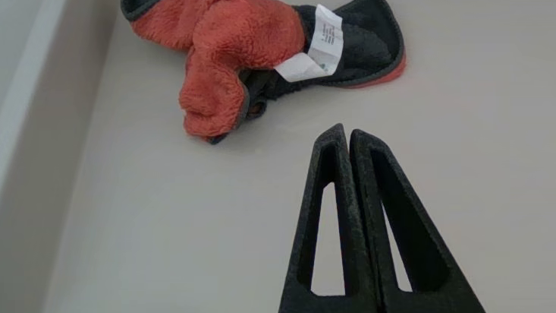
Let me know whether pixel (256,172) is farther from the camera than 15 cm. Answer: yes
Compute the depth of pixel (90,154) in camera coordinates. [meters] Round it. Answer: The depth is 0.32 m.
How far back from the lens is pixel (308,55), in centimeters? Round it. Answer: The depth is 30 cm.
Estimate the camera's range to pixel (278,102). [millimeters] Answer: Close to 323 mm.
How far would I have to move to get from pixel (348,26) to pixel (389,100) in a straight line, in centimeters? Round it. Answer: It's about 6 cm.
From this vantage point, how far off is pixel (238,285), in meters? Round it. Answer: Roughly 0.27 m from the viewpoint.
